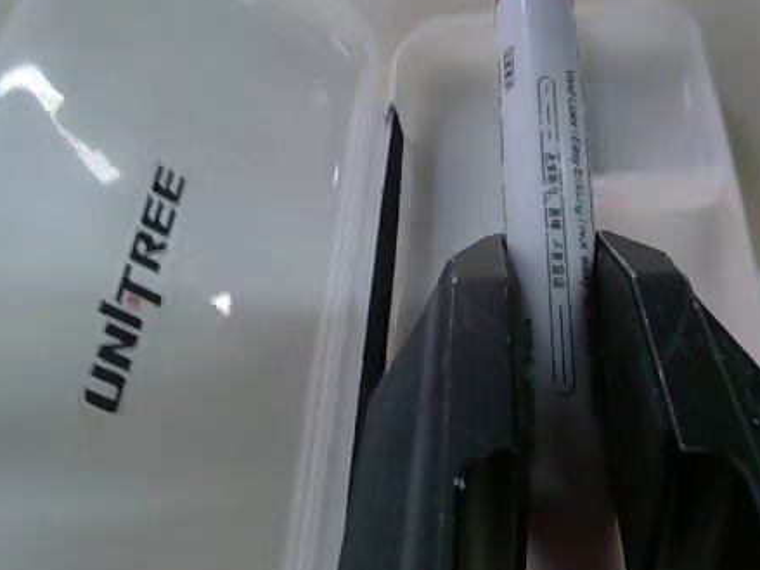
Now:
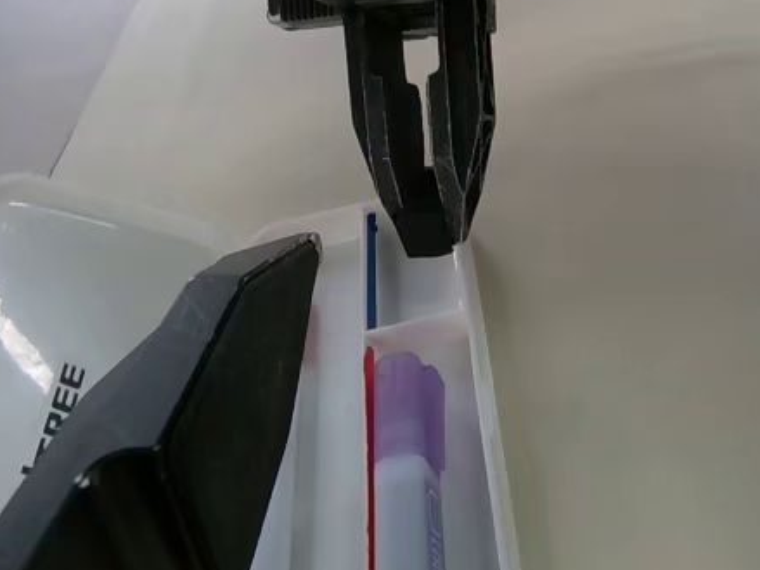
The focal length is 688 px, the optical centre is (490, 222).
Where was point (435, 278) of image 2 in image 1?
[654, 128]
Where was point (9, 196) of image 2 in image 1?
out of view
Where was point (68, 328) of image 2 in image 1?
[163, 119]
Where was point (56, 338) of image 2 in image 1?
[147, 131]
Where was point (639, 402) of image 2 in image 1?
out of view
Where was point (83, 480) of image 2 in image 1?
on the gripper
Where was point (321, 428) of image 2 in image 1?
hidden
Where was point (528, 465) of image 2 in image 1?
out of view
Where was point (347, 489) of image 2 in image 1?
hidden
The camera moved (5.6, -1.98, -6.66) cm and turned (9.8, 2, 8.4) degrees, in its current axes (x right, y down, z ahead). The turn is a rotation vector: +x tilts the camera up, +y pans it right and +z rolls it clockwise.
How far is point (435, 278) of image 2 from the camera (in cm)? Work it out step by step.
In image 1: (654, 128)
Lens distortion: small
Corrected for the turn = (654, 128) rotated by (-9.8, -2, -8.4) degrees = (621, 225)
Shift in x = 621 - 435 = 186 px
Pixels from centre = 621 - 490 = 131 px
Depth = (focal length × move right - pixels from centre × move ahead) / shift = (688 × 5.6 - 131 × (-6.66)) / 186 = (3852.8 - (-872.46)) / 186 = 4725.26 / 186 = 25.4 cm
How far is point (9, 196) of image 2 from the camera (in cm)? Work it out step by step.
In image 1: out of view, so can't triangulate
Depth by eye ≈ 23.1 cm
